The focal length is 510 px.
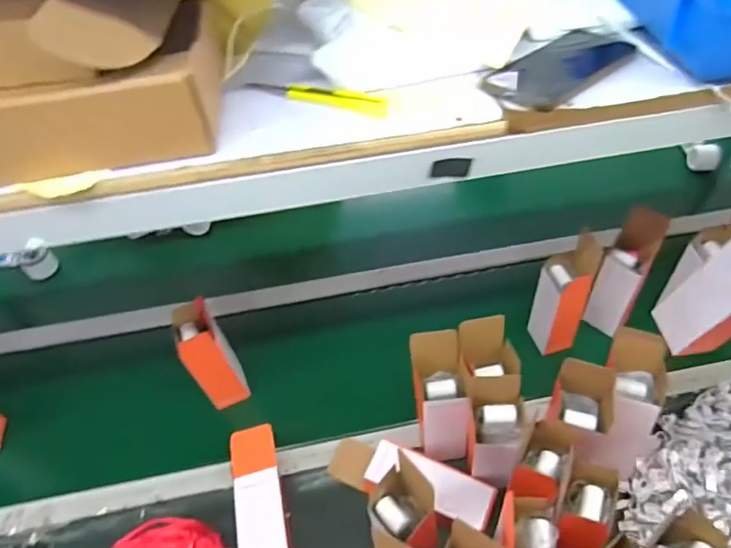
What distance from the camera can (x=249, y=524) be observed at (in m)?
0.71

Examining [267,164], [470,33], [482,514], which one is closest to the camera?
[267,164]

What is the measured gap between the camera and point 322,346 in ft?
3.44

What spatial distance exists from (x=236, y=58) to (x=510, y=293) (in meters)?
0.66

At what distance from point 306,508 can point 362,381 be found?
318mm

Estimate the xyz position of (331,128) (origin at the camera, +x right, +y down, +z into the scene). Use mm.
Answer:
(-32, -143, 510)

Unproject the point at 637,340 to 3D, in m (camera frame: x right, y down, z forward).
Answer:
(0.365, 0.089, 0.666)

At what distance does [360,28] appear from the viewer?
506 mm

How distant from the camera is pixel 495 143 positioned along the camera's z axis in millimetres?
450

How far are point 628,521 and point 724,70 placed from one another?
1.963 ft

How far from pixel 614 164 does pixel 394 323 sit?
764 millimetres

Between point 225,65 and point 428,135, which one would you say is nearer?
point 428,135

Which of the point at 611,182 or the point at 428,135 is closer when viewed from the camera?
the point at 428,135

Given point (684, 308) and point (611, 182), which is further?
point (611, 182)

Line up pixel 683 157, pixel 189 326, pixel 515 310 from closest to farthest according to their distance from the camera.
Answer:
pixel 189 326 → pixel 515 310 → pixel 683 157

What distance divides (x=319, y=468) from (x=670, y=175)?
3.702 ft

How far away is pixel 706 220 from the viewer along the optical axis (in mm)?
787

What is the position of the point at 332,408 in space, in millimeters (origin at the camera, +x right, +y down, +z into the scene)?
(-65, 276, 1058)

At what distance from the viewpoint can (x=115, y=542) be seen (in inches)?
30.98

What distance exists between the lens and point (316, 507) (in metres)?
0.79

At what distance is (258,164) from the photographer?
43.8cm

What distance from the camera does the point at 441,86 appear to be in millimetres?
497

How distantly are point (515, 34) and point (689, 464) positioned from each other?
628 mm
